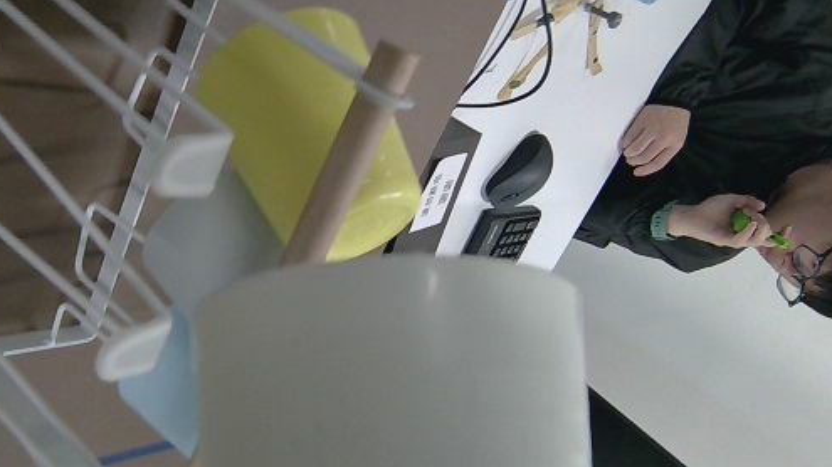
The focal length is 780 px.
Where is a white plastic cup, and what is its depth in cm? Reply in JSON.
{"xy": [395, 446], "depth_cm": 9.0}
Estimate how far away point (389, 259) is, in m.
0.100
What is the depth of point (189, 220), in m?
0.325
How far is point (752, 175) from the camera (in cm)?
125.4
